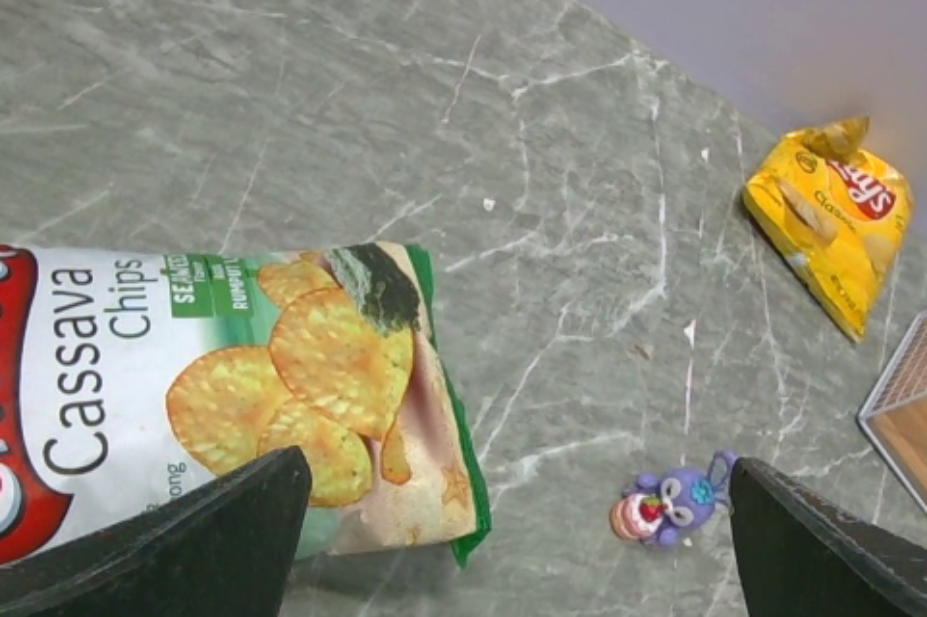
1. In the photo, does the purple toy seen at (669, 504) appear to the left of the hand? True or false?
False
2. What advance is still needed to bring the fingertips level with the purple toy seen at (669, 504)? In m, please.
0.143 m
